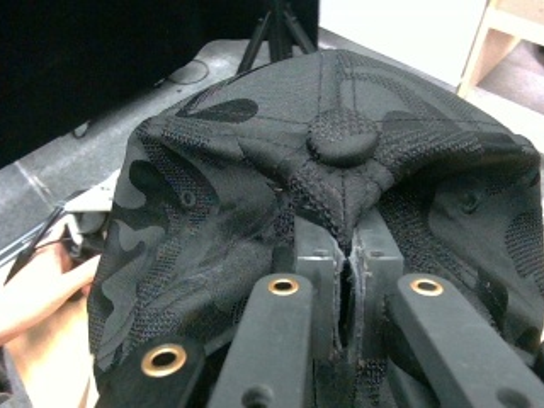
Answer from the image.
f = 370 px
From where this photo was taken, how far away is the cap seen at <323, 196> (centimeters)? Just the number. 9.4
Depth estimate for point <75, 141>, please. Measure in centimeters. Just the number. 160.4
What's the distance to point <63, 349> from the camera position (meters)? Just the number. 0.476
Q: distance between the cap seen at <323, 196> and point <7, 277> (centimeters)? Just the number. 48.7
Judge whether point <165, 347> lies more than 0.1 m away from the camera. No.
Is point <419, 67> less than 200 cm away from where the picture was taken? Yes.
